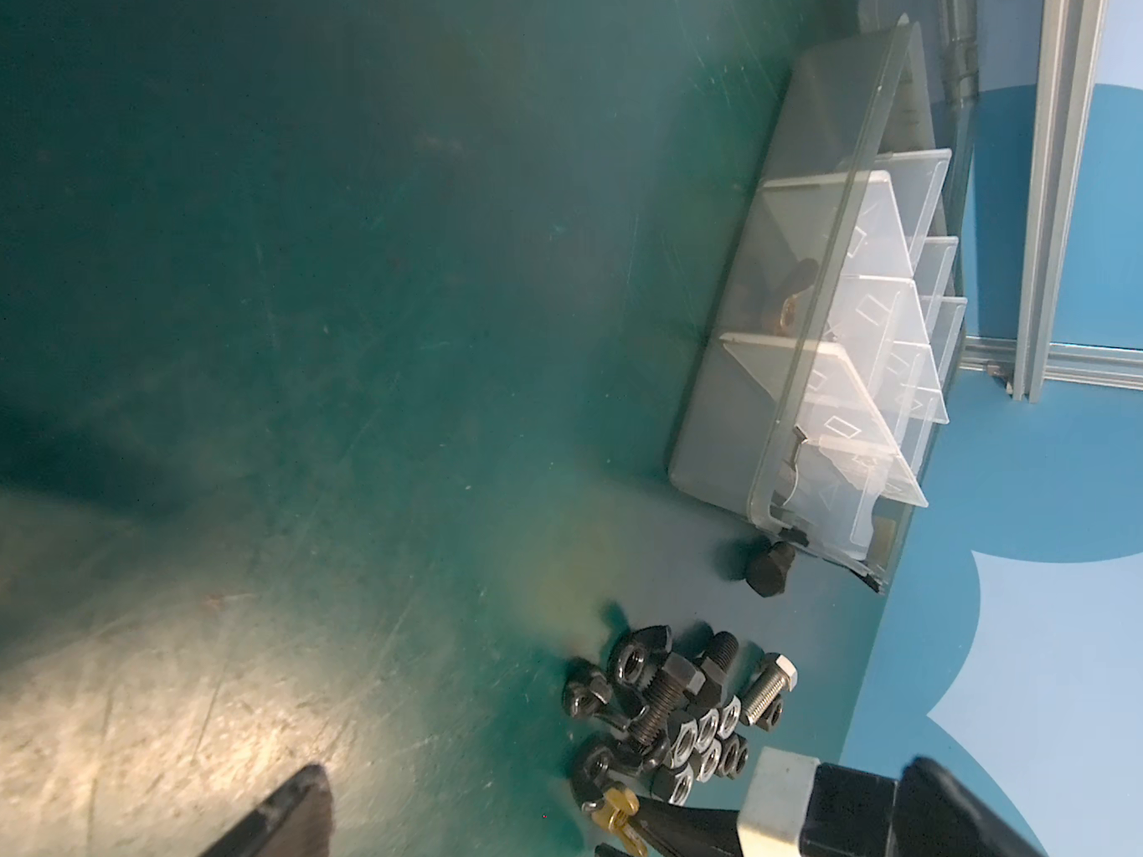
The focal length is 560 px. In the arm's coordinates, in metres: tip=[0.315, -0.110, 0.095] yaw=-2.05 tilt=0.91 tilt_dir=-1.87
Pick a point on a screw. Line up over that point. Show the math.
Screw: pixel (774, 677)
Where the gripper would land: (369, 580)
Gap right in the picture ≈ 0.248 m
Gap up in the picture ≈ -0.188 m
Picture right, in the arm's axes = (cos(yaw), sin(yaw)) = (cos(-2.05), sin(-2.05)) = (-0.461, -0.887)
Picture up, in the arm's axes = (-sin(yaw), cos(yaw)) = (0.887, -0.461)
Move = gap right × picture right + gap up × picture up = 0.248 × (-0.461, -0.887) + (-0.188) × (0.887, -0.461) = (-0.281, -0.133) m
New position = tip + move = (0.315, -0.110) + (-0.281, -0.133) = (0.034, -0.243) m
Length of the move = √((-0.281)² + (-0.133)²) = 0.311 m
Already lined up (within 0.02 m)? 0.311 ≥ 0.02, so no
